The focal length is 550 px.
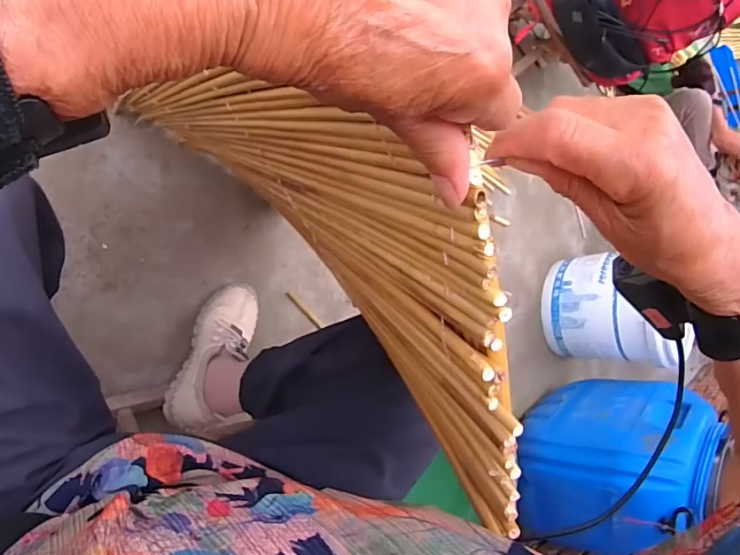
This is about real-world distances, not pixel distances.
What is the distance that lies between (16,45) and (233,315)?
28.42 inches

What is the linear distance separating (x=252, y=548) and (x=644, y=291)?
24.5 centimetres

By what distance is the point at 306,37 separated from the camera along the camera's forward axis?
0.418ft

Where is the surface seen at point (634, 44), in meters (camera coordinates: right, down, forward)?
(0.599, -0.470, 1.006)

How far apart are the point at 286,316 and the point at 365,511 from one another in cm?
62.3

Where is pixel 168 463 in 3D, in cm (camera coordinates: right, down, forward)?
(-13.5, 13.4, 35.0)

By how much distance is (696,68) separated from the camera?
1.572 meters

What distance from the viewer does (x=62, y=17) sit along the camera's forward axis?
0.087 m

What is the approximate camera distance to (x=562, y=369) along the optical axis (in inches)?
57.75

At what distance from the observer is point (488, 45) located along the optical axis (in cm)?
14.0

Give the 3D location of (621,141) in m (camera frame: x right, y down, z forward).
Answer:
(0.101, -0.049, 0.192)

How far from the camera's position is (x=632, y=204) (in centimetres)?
20.1

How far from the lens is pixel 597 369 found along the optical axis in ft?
5.333

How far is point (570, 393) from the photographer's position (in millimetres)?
1275

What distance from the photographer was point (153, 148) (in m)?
0.755
